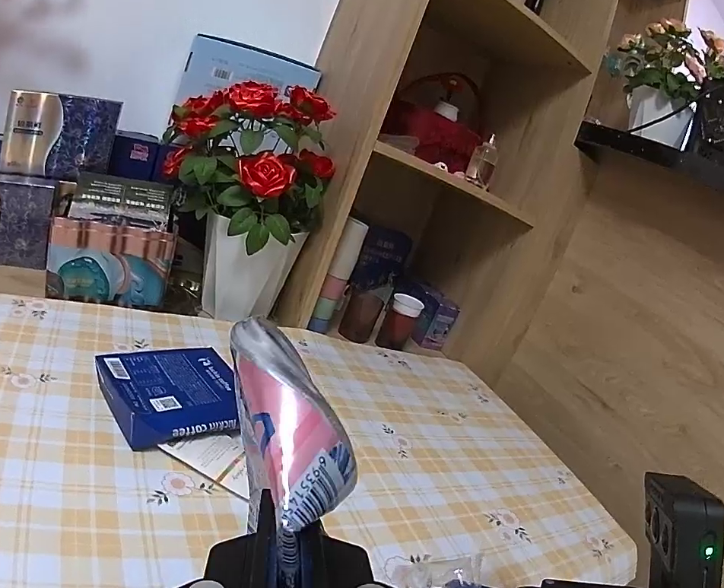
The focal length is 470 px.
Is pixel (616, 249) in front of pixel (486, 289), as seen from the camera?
Yes
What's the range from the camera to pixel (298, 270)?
33 inches
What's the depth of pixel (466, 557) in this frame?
17 inches
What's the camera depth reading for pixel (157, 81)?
34 inches
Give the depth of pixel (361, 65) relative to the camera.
30 inches
